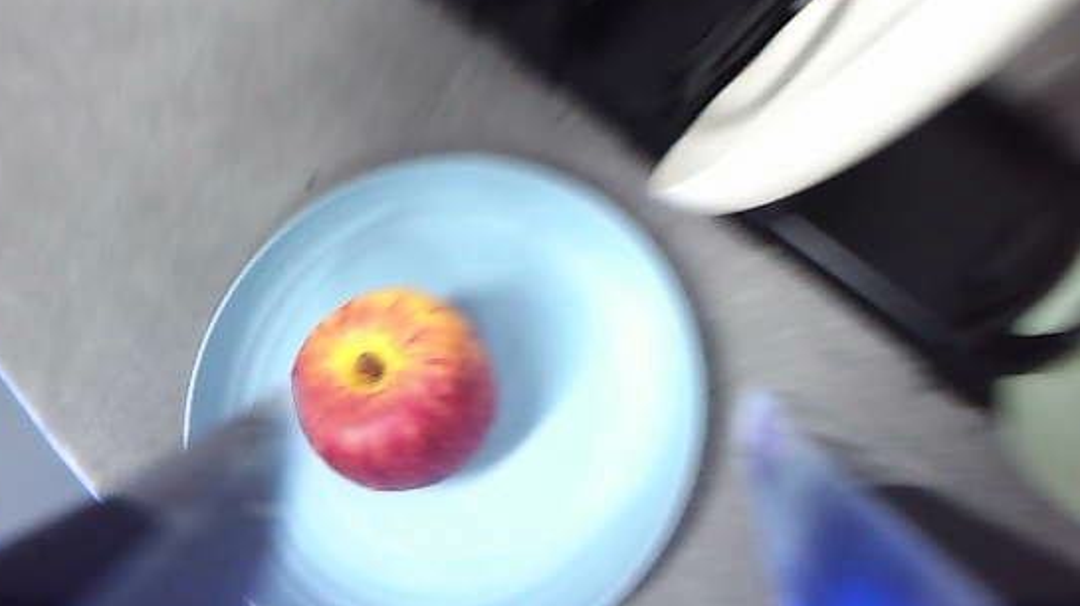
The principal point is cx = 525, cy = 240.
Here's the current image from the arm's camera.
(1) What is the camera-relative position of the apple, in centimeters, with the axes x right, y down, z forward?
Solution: (-4.5, 4.9, 30.4)
